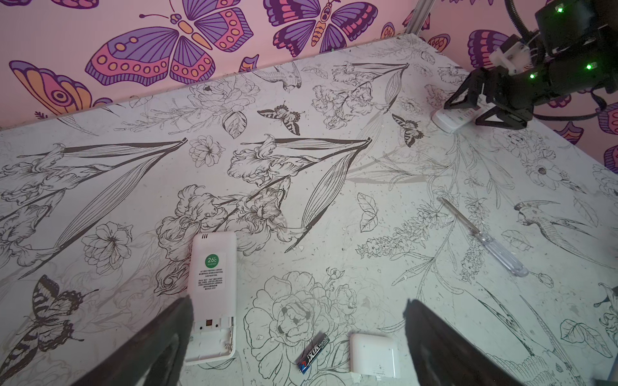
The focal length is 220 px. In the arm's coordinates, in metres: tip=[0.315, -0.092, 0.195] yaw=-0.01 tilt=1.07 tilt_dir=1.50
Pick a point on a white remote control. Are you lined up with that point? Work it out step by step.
White remote control: pixel (213, 251)
Where the gripper would land, going straight down: (277, 335)
Error right in the picture ≈ -0.083 m
Error up in the picture ≈ 0.081 m
Picture right, in the arm's axes = (cos(yaw), sin(yaw)) = (cos(-0.01), sin(-0.01)) = (1.000, -0.010)
Picture up, in the arm's axes = (-sin(yaw), cos(yaw)) = (0.010, 1.000)
Move = error right × picture right + error up × picture up = -0.083 × (1.000, -0.010) + 0.081 × (0.010, 1.000) = (-0.082, 0.082) m
Target = tip + move = (0.315, -0.092) + (-0.082, 0.082) = (0.233, -0.010) m
Distance to move = √((-0.082)² + 0.082²) = 0.116 m
Lined up (within 0.02 m)? 0.116 ≥ 0.02, so no
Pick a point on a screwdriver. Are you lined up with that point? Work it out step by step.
Screwdriver: pixel (490, 243)
Where the gripper would land, going straight down: (277, 335)
Error right in the picture ≈ 0.323 m
Error up in the picture ≈ 0.110 m
Picture right, in the arm's axes = (cos(yaw), sin(yaw)) = (cos(-0.01), sin(-0.01)) = (1.000, -0.010)
Picture up, in the arm's axes = (-sin(yaw), cos(yaw)) = (0.010, 1.000)
Move = error right × picture right + error up × picture up = 0.323 × (1.000, -0.010) + 0.110 × (0.010, 1.000) = (0.324, 0.107) m
Target = tip + move = (0.315, -0.092) + (0.324, 0.107) = (0.639, 0.015) m
Distance to move = √(0.324² + 0.107²) = 0.341 m
Lined up (within 0.02 m)? 0.341 ≥ 0.02, so no
